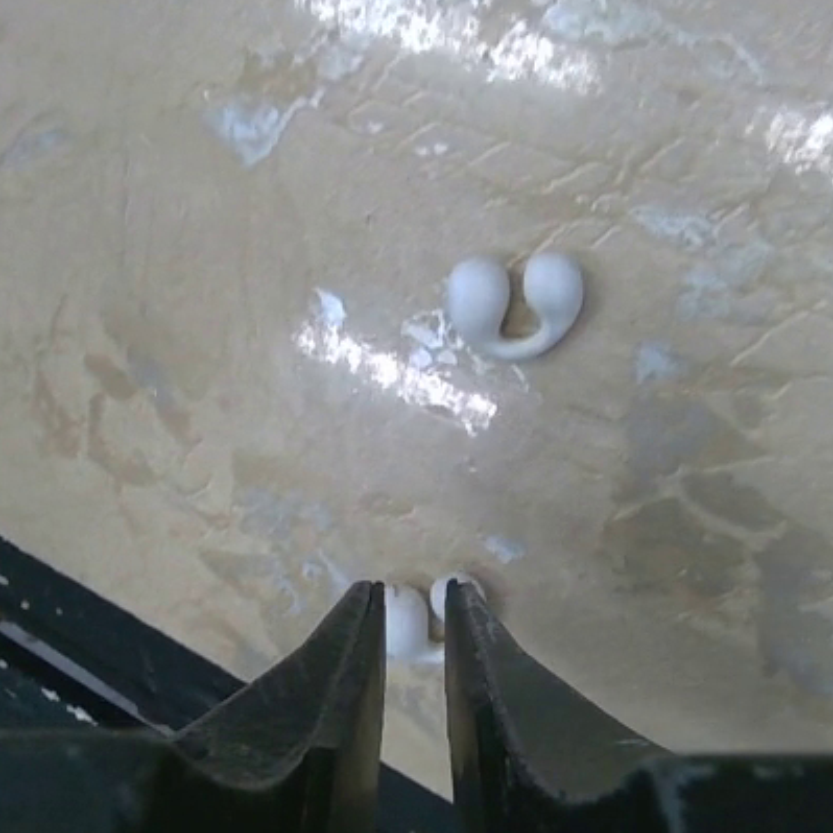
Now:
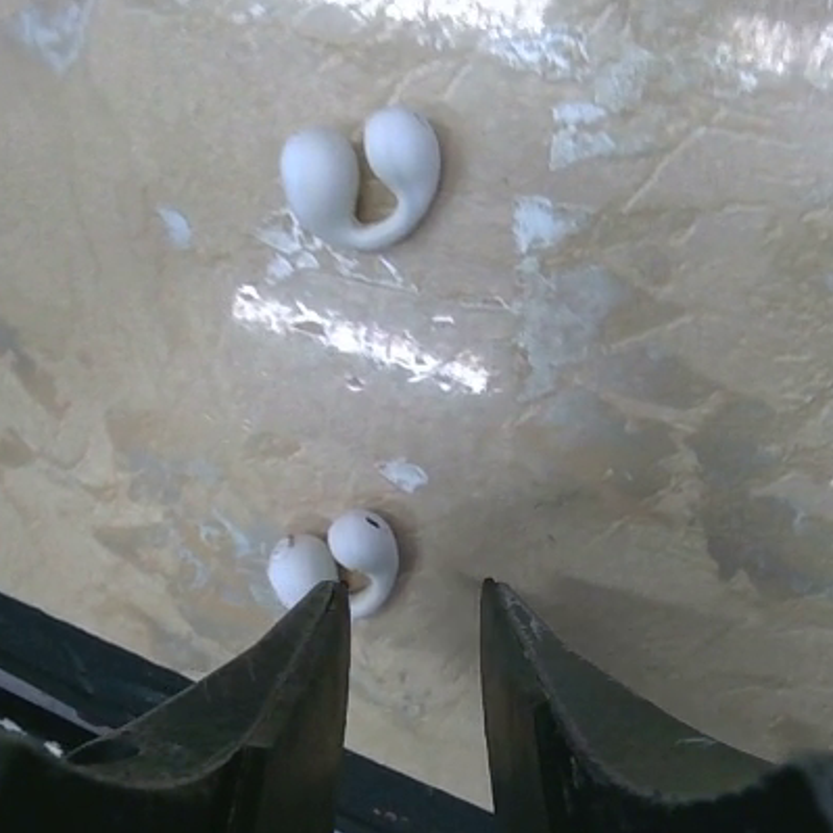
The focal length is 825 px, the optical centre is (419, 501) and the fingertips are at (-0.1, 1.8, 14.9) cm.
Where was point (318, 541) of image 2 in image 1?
[418, 593]
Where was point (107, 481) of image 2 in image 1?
[222, 511]
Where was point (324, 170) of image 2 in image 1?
[487, 291]
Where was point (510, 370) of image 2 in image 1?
[611, 476]
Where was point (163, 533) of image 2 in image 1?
[267, 564]
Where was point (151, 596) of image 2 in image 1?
[245, 617]
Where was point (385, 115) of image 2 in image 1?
[546, 257]
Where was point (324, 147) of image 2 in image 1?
[490, 273]
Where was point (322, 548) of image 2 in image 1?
[421, 600]
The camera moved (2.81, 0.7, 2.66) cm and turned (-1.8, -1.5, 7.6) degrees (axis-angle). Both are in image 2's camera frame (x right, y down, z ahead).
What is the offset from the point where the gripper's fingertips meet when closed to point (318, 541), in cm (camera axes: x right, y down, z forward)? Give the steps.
Match in image 1: (418, 593)
Lens distortion: small
Without the rotation = (418, 593) rotated by (1.8, 1.5, -7.6) degrees = (450, 565)
Shift in x = 450 − 318 = 132 px
Pixels from centre = 450 − 419 = 31 px
Depth = (focal length × move right − pixels from centre × move ahead) / shift = (825 × 2.81 − 31 × 2.66) / 132 = (2318.25 − 82.46) / 132 = 2235.79 / 132 = 16.9 cm
Right of the camera = (x − centre x) × depth / focal length = (318 − 419) × 16.9 / 825 = -2.1 cm
Down from the camera = (y − centre y) × depth / focal length = (541 − 501) × 16.9 / 825 = 0.8 cm
Offset = (right, down, depth) − fingertips = (-2.1, 0.8, 16.9) − (-0.1, 1.8, 14.9) = (-2.0, -1.0, 2.0) cm
Between the fingers? no
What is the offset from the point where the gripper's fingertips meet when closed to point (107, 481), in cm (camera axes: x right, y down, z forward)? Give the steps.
Match in image 1: (222, 511)
Lens distortion: small
Without the rotation = (222, 511) rotated by (1.8, 1.5, -7.6) degrees = (246, 510)
Shift in x = 246 − 107 = 139 px
Pixels from centre = 246 − 419 = -173 px
Depth = (focal length × move right − pixels from centre × move ahead) / shift = (825 × 2.81 − (-173) × 2.66) / 139 = (2318.25 − (-460.18)) / 139 = 2778.43 / 139 = 20.0 cm
Right of the camera = (x − centre x) × depth / focal length = (107 − 419) × 20.0 / 825 = -7.6 cm
Down from the camera = (y − centre y) × depth / focal length = (481 − 501) × 20.0 / 825 = -0.5 cm
Offset = (right, down, depth) − fingertips = (-7.6, -0.5, 20.0) − (-0.1, 1.8, 14.9) = (-7.5, -2.3, 5.1) cm
Between the fingers? no
